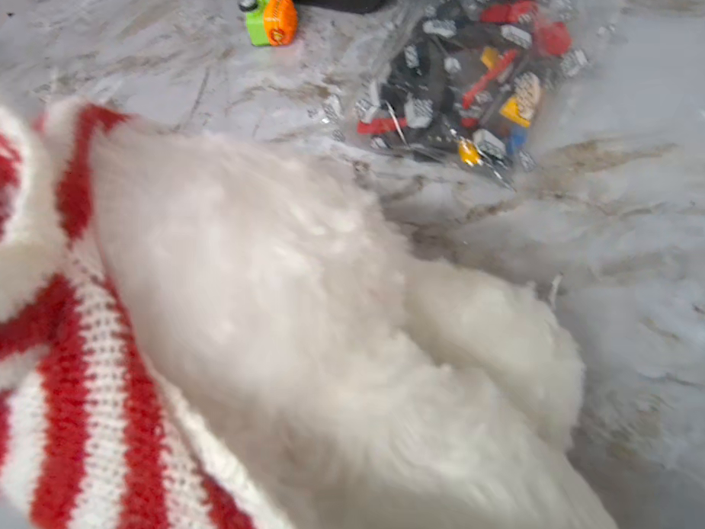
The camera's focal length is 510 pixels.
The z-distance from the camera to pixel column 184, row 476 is 94 mm.
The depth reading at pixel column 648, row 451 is 193 mm.
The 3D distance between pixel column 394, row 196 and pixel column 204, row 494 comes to 208 mm.
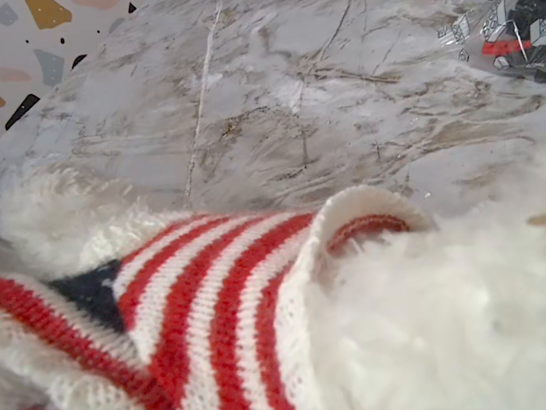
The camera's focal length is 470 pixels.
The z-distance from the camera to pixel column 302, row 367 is 93 mm.
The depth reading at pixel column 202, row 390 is 114 mm.
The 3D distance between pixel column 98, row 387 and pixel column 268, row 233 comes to 55 mm.
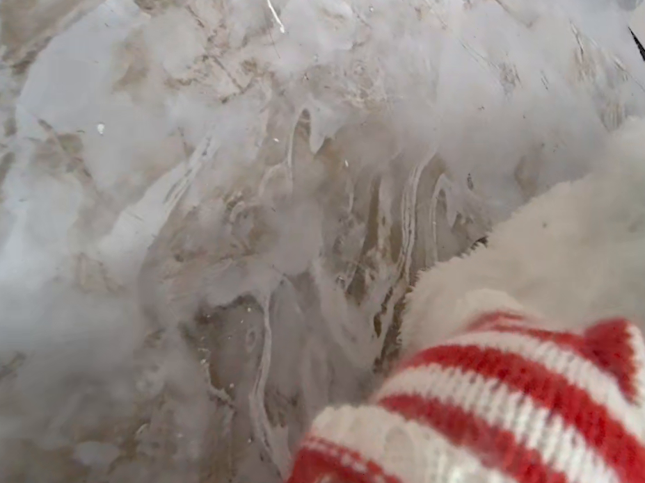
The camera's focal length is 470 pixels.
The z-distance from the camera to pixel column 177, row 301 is 165 mm.
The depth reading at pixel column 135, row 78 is 178 mm.
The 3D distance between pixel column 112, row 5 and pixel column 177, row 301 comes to 113 mm.
